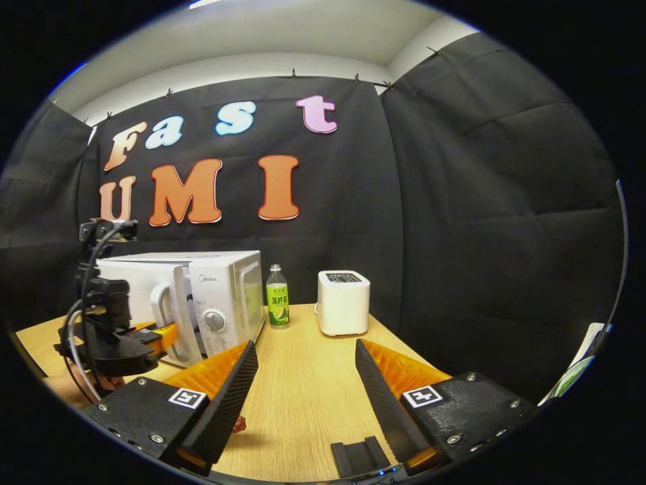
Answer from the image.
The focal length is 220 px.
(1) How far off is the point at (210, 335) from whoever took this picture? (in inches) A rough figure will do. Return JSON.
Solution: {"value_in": 13}
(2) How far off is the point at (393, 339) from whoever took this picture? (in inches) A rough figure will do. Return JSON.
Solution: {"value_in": 18}
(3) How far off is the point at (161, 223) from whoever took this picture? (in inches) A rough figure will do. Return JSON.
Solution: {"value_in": 27}
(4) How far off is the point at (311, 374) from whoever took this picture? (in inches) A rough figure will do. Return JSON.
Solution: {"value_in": 13}
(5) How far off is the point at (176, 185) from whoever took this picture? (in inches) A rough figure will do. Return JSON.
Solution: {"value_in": 28}
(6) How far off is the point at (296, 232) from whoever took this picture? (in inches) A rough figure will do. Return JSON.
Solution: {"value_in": 31}
